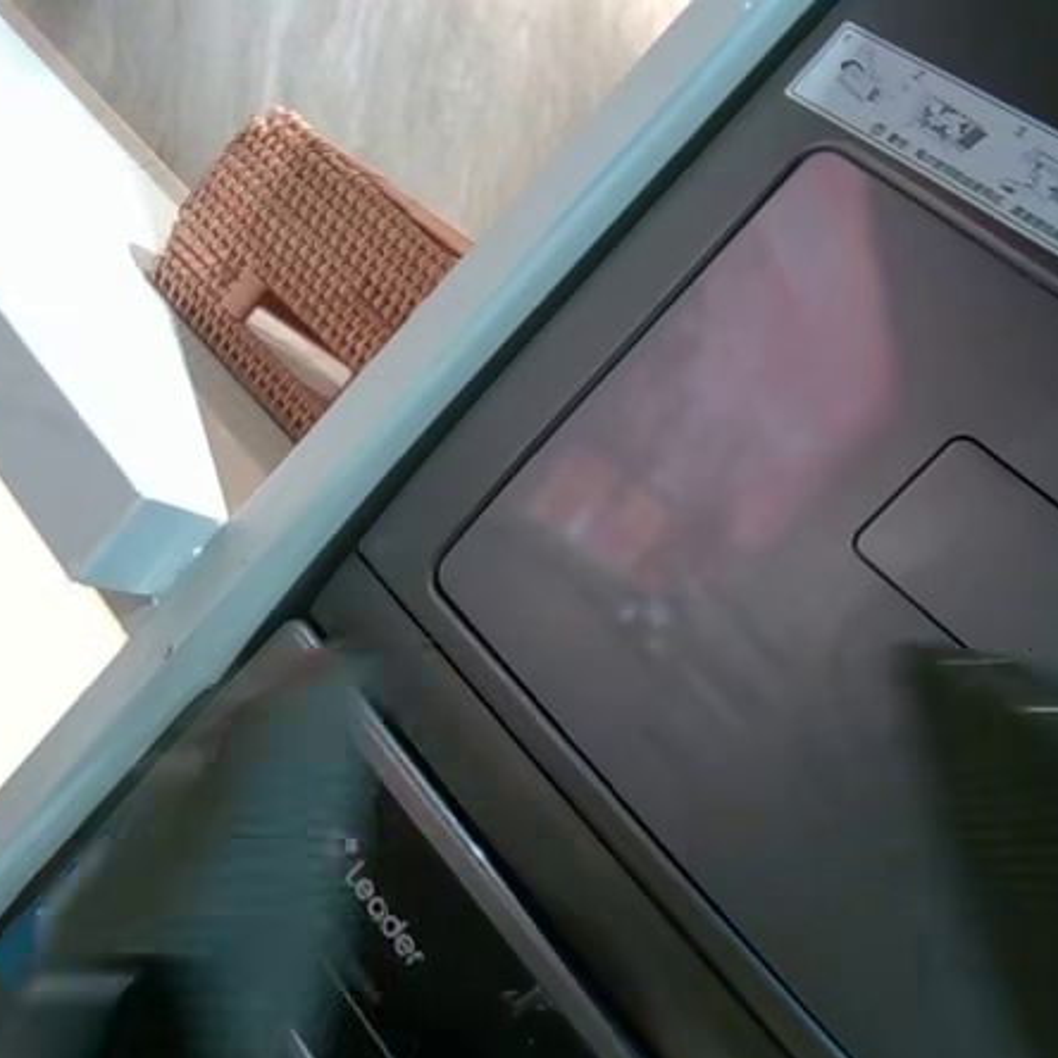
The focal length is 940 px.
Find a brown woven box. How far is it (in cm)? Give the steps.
Location: (294, 232)
Opposite edges: (214, 349), (370, 172)
Size in the image = √((370 − 214)² + (349 − 172)²) = 236 px
Actual size ≈ 11.5 cm
Distance from the camera = focal length × actual size ÷ size in the image = 940 × 11.5 ÷ 236 = 45.8 cm
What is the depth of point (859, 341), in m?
0.252
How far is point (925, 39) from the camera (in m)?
0.261
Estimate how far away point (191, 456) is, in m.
0.326
